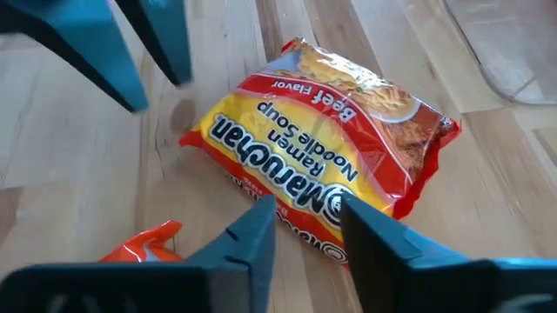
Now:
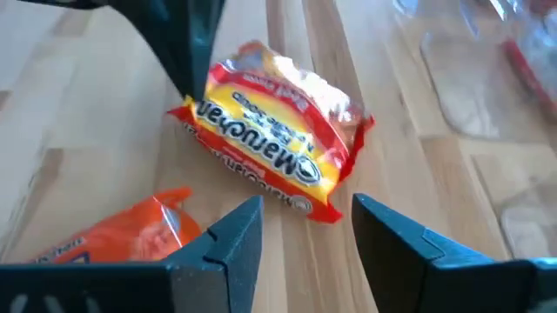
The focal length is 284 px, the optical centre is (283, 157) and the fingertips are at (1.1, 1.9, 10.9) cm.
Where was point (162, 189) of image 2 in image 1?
[146, 228]
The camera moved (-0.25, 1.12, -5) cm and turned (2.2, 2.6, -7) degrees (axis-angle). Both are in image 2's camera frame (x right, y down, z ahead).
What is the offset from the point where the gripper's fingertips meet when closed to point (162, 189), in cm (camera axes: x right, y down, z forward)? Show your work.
In image 1: (146, 228)
Lens distortion: small
With the camera's turn undone = (146, 228) rotated by (-2.2, -2.6, 7) degrees = (120, 223)
Parallax in x = 120 - 162 = -42 px
Pixels from centre = 120 - 283 = -163 px
Depth = (focal length * move right - pixels from centre * move ahead) / parallax = (284 * (-0.25) - (-163) * (-5)) / (-42) = (-71 - 815) / (-42) = -886 / (-42) = 21.1 cm
Right of the camera = (x - centre x) * depth / focal length = (162 - 283) * 21.1 / 284 = -9.0 cm
Down from the camera = (y - centre y) * depth / focal length = (189 - 157) * 21.1 / 284 = 2.4 cm
From the fingertips = (right, down, depth) - fingertips = (-9.0, 2.4, 21.1) - (1.1, 1.9, 10.9) = (-10.1, 0.5, 10.2) cm
Between the fingers? no
